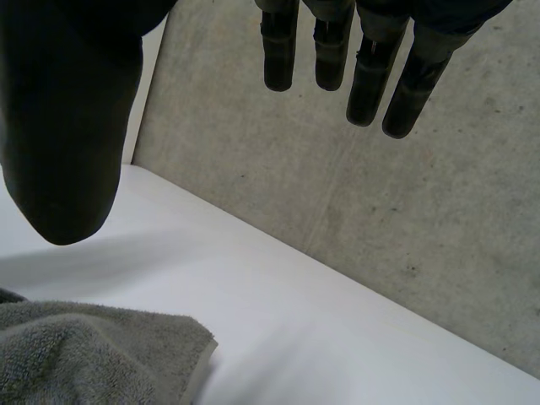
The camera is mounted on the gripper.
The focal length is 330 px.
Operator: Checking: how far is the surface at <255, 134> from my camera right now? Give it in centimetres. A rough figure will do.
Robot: Roughly 78 cm from the viewpoint.
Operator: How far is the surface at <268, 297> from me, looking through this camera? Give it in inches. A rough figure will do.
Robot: The camera is 20 in from the surface at <268, 297>.
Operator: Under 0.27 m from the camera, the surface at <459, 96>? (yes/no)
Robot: no
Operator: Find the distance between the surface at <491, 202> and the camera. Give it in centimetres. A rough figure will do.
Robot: 57 cm from the camera.
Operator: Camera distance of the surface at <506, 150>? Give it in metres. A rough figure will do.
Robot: Around 0.55 m.
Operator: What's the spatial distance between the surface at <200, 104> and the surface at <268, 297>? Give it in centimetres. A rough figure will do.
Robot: About 55 cm.
